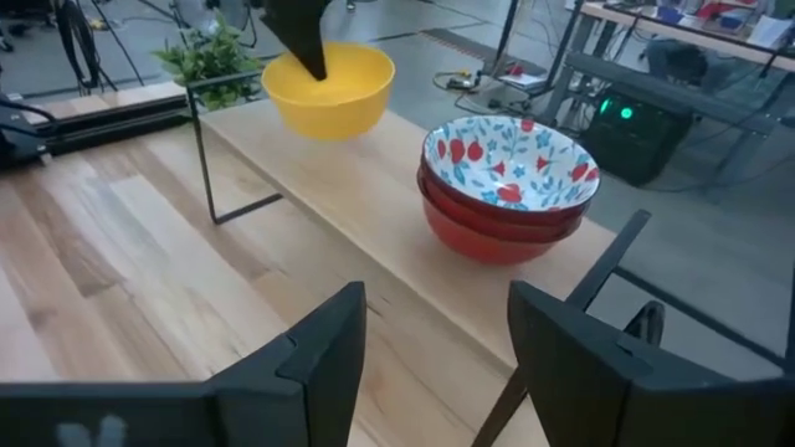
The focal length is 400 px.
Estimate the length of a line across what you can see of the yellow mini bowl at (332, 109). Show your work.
True size ≈ 11.2 cm
Edges: (267, 91), (388, 91)
Size in pixels = 388 - 267 = 121 px
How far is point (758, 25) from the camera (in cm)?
216.9
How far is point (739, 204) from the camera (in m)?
2.63
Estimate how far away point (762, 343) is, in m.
1.72
